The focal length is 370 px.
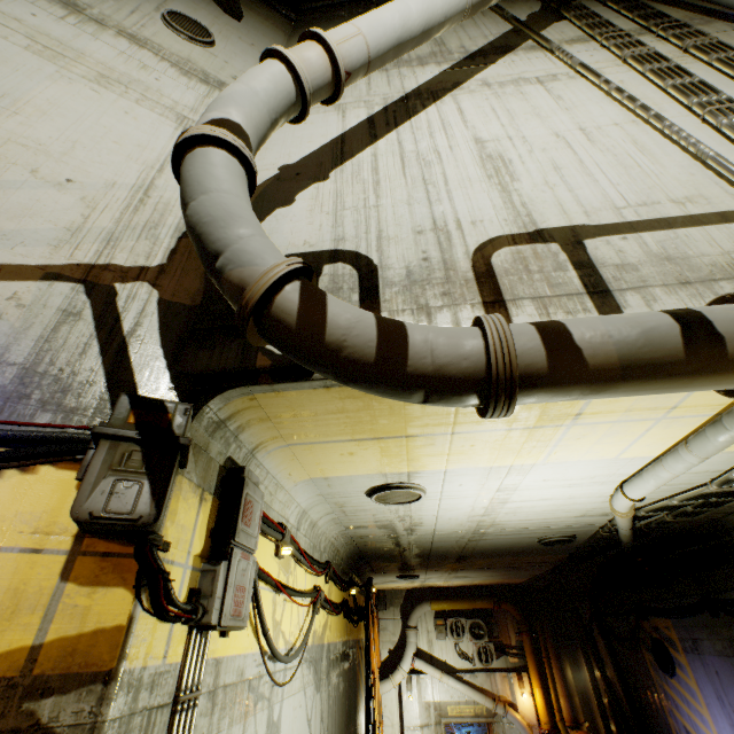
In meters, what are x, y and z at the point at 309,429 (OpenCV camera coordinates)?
(-0.58, 0.62, 3.66)

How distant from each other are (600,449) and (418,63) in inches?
279

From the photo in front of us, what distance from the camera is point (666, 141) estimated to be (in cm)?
423

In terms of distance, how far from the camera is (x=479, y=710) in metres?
14.7

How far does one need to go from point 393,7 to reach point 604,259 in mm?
3686

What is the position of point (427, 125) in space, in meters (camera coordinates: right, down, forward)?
(0.84, -3.38, 5.13)

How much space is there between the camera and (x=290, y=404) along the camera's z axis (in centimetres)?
325

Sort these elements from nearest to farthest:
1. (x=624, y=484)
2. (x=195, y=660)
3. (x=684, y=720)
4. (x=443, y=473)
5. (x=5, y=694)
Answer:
(x=5, y=694) < (x=195, y=660) < (x=443, y=473) < (x=624, y=484) < (x=684, y=720)

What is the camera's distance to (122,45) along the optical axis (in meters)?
5.08

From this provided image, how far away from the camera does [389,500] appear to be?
550cm

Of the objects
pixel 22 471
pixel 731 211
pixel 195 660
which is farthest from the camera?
pixel 731 211

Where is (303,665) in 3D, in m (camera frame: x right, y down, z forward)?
(-0.89, 4.18, 5.13)

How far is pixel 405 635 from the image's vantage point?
53.7 ft

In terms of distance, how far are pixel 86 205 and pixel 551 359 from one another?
4154 millimetres

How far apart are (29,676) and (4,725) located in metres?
0.18

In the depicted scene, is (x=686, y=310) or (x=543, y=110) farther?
(x=543, y=110)

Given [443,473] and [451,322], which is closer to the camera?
[451,322]

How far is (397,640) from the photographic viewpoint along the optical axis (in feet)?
53.5

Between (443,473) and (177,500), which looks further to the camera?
(443,473)

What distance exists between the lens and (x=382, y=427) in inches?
144

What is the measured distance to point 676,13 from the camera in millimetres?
6723

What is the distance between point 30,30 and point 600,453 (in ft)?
27.6

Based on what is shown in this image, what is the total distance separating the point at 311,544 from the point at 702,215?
6.53m
